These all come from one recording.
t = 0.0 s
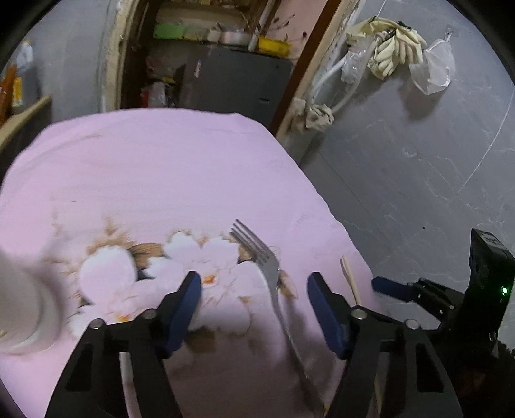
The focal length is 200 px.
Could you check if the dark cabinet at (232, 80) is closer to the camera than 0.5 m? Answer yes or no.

no

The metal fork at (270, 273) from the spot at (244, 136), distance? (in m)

Somewhere around 0.240 m.

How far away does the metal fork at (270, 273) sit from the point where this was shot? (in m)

Its depth is about 0.162 m.

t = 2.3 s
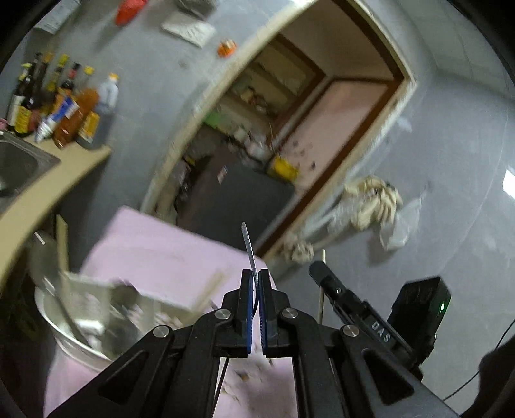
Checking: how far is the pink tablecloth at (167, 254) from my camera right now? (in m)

Roughly 0.387 m.

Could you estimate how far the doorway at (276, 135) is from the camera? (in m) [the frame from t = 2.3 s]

Roughly 1.891 m.

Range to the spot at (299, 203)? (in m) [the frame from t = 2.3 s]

That's 1.083 m.

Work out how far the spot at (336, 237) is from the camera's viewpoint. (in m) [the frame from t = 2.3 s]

Around 0.964 m.

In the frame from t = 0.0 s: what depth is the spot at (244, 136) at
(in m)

It's about 0.308 m away.

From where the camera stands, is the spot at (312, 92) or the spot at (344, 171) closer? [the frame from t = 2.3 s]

Should be the spot at (344, 171).

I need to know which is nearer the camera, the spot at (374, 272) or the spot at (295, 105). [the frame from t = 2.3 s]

That would be the spot at (374, 272).

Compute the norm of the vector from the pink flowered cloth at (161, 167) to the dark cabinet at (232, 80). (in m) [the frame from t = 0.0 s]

Best guess: 0.917 m.

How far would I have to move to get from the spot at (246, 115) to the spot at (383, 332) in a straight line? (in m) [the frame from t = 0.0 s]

I get 1.202 m.

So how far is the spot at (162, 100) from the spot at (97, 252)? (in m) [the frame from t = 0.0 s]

Approximately 1.528 m.

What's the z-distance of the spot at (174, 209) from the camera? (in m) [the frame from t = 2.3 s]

Close to 1.772 m.

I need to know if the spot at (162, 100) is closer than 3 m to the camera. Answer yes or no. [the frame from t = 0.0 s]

yes

